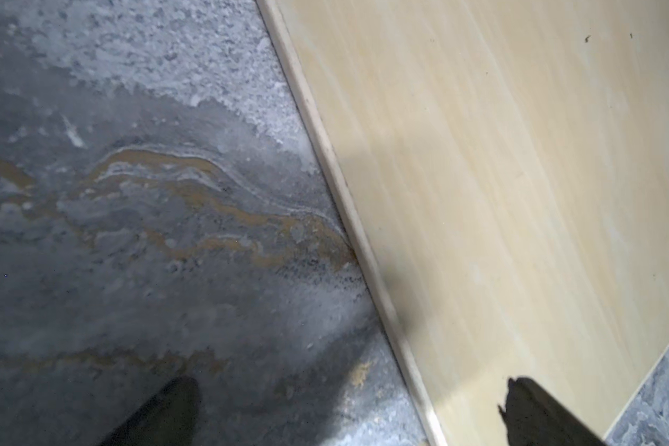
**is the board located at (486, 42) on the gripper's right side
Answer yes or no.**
yes

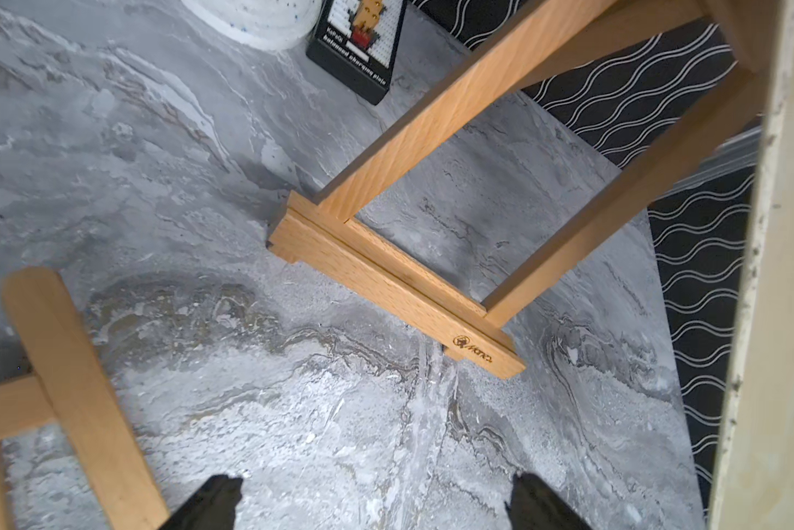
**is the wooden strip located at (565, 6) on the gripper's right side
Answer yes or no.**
yes

